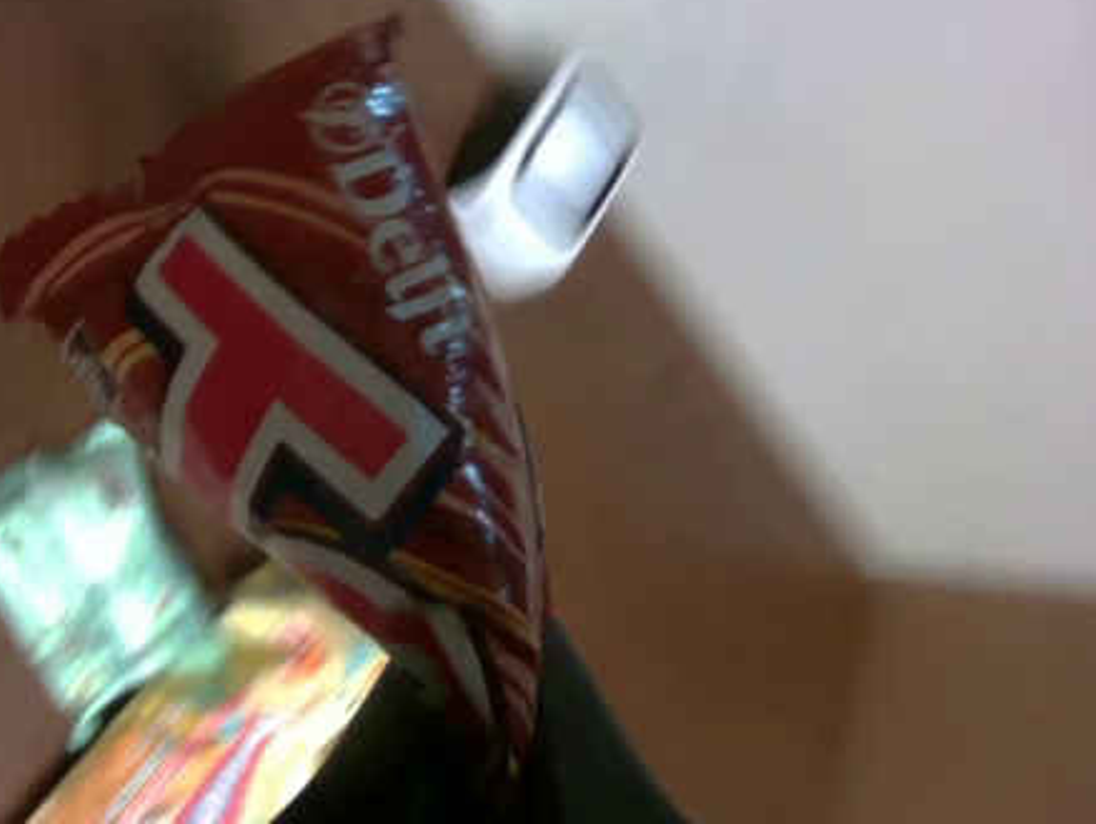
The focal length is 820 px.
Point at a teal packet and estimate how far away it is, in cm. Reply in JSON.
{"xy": [56, 527], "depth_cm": 35.8}
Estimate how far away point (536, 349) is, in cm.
58.8
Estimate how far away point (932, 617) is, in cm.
95.2
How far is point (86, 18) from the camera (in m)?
0.381
